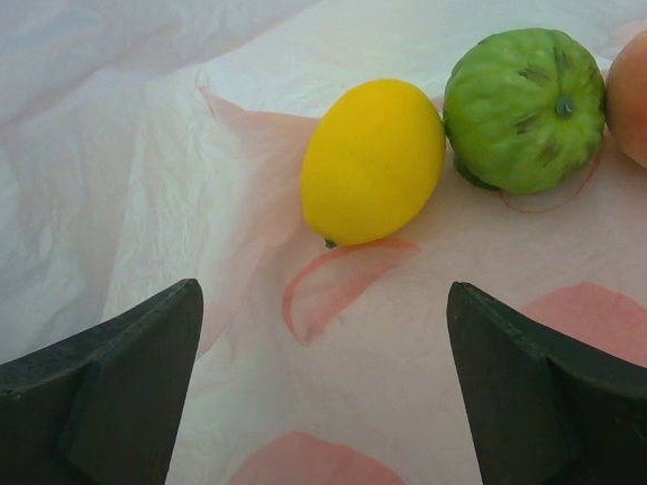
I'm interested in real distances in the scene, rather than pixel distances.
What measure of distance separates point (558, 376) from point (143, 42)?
0.460 meters

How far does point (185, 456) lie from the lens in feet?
0.743

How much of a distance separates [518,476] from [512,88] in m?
0.158

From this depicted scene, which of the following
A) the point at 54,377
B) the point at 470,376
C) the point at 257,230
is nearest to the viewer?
the point at 54,377

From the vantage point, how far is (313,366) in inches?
9.06

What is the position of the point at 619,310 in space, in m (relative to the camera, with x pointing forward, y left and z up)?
(0.202, -0.125, -0.029)

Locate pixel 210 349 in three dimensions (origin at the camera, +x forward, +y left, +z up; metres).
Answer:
(0.251, 0.057, -0.055)

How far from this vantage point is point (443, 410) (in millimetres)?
203

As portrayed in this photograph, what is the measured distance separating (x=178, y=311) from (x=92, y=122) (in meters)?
0.327

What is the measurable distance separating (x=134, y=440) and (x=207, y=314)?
0.166 meters

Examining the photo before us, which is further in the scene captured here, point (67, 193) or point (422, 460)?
point (67, 193)

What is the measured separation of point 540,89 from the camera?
19.9 centimetres

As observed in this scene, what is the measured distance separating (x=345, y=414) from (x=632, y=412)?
0.166 metres

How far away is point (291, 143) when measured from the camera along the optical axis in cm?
31.4

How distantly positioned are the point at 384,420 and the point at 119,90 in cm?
34.6

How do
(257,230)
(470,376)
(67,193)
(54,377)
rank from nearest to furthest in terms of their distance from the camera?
(54,377), (470,376), (257,230), (67,193)

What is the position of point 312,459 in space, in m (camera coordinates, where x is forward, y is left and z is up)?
(0.208, 0.004, -0.092)

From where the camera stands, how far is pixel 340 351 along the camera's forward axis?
9.05 inches

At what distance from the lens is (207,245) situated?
289mm

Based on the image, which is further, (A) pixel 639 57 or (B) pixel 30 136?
(B) pixel 30 136

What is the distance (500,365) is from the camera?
10.4cm

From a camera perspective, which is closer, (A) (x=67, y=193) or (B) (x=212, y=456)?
(B) (x=212, y=456)

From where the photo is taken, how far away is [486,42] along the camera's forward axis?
21.4cm
